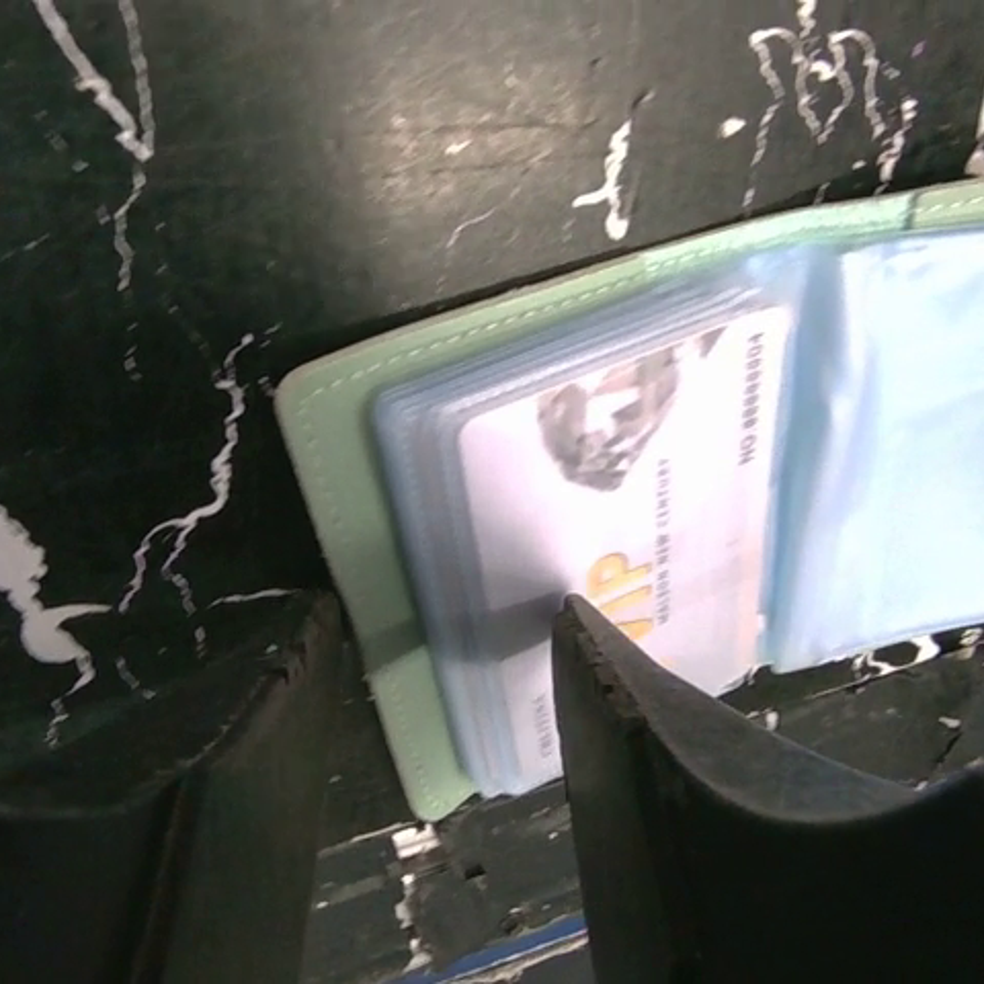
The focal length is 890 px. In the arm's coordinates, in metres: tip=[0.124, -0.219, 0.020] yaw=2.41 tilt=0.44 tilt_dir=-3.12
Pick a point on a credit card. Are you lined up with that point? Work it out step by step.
Credit card: pixel (628, 513)
Where the gripper would land: (441, 605)
Gap right in the image: about 0.030 m
Gap up in the image: about 0.016 m
Image right, in the arm's axes = (cos(yaw), sin(yaw)) = (cos(2.41), sin(2.41)) = (-0.744, 0.668)
Image up, in the arm's axes = (-sin(yaw), cos(yaw)) = (-0.668, -0.744)
Move = gap right * image right + gap up * image up = 0.030 * (-0.744, 0.668) + 0.016 * (-0.668, -0.744) = (-0.033, 0.008) m
Goal = tip + move = (0.124, -0.219) + (-0.033, 0.008) = (0.091, -0.211) m
Length of the move = sqrt((-0.033)^2 + 0.008^2) = 0.034 m
Lined up (within 0.02 m)? 0.034 >= 0.02, so no
